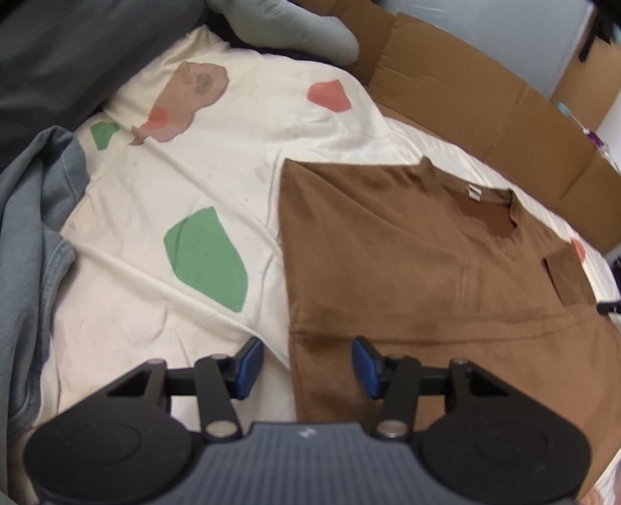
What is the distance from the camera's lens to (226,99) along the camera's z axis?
10.74 inches

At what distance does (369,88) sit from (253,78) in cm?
32.8

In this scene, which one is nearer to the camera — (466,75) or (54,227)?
(54,227)

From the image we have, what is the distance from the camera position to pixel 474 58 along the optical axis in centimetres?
39.1

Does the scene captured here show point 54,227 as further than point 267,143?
No

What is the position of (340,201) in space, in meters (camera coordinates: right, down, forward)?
(0.024, -0.042, 0.235)

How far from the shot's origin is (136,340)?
13.7 centimetres

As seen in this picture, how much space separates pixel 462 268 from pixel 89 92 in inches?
16.32

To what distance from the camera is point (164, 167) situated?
0.213 m

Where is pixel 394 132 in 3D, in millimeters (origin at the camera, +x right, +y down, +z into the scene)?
(117, -167, 369)

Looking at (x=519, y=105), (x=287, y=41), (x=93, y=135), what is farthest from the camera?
(x=519, y=105)

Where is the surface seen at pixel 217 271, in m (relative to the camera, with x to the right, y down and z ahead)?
(-0.057, 0.011, 0.174)

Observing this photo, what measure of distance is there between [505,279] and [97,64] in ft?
1.595

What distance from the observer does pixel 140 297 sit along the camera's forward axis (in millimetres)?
151

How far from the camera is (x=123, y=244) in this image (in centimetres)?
16.9

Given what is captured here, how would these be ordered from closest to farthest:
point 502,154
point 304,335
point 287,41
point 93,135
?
point 304,335, point 93,135, point 287,41, point 502,154

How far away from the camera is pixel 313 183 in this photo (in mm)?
236

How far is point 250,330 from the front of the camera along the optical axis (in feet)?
0.511

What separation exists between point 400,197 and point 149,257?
8.84 inches

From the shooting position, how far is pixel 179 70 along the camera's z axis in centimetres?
26.2

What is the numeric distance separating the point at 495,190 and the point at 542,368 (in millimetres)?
253

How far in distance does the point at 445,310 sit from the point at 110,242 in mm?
250
